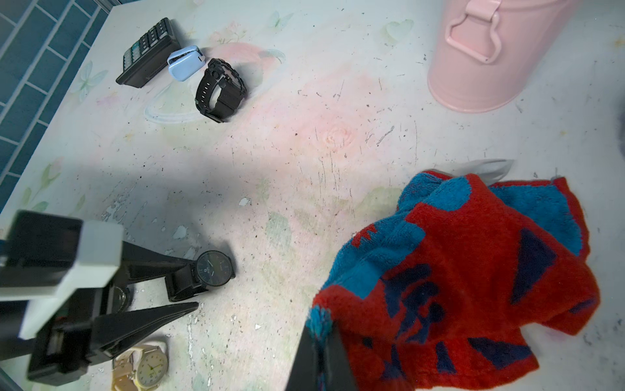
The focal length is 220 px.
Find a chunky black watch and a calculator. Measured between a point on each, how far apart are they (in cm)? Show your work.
Chunky black watch: at (222, 78), depth ~ 29.5 cm
Calculator: at (146, 56), depth ~ 39.3 cm
Offset across the image ~ 19.9 cm
Depth offset = 39.3 - 29.5 = 9.8 cm
Total distance = sqrt(offset across the image**2 + depth offset**2) = sqrt(19.9**2 + 9.8**2) = 22.2 cm
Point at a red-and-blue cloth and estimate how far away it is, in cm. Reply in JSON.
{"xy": [472, 266], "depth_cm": 15.8}
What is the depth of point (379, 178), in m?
0.243
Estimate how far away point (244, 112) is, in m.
0.330
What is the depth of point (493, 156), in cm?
21.6
